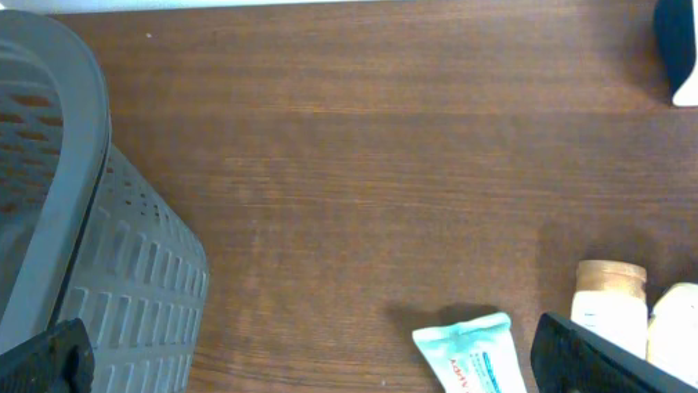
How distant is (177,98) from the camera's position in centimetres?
51.0

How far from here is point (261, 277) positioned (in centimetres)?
43.5

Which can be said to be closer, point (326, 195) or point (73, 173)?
point (73, 173)

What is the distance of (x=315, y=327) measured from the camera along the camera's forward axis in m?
0.416

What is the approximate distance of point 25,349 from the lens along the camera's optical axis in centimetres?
7.3

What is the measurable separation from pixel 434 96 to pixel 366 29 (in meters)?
0.116

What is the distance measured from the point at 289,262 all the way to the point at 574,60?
0.363 meters

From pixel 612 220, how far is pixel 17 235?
584 millimetres

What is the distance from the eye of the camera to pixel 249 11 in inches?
21.27

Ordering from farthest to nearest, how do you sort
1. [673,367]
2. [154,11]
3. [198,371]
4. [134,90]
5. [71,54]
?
[154,11] > [134,90] > [198,371] > [673,367] > [71,54]

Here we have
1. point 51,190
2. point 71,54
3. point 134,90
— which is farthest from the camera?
point 134,90

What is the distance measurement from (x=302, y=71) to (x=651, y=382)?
479mm

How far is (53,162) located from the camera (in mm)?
332

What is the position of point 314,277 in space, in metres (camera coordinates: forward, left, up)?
(0.431, 0.034, -0.077)

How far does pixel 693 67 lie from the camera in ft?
1.370

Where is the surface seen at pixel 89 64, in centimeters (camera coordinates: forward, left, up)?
(18.5, 11.3, 5.7)

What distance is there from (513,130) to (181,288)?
1.144 ft

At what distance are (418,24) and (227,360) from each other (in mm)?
410

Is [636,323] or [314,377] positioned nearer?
[636,323]

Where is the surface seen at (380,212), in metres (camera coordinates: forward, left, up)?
(0.447, -0.030, -0.015)

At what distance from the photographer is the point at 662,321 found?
14.13 inches

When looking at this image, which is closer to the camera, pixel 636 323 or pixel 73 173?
pixel 73 173

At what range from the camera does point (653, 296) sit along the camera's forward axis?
1.328ft
